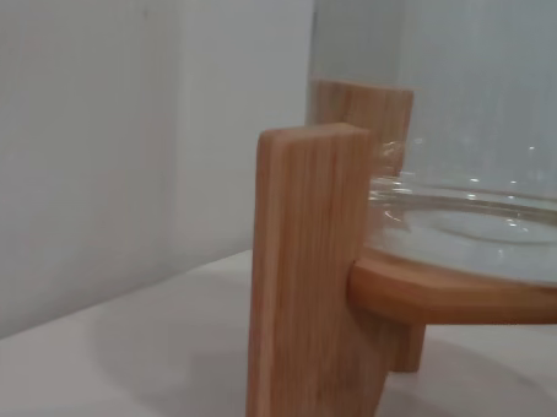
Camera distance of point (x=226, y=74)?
That's 0.484 m.
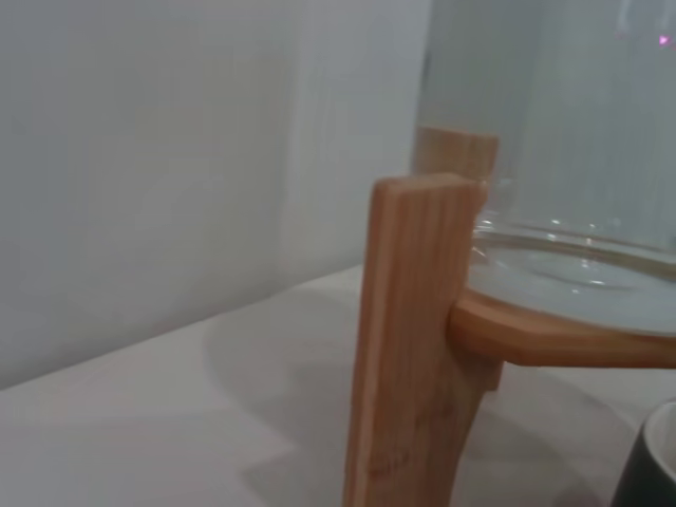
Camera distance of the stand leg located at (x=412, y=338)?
That's 0.210 m.
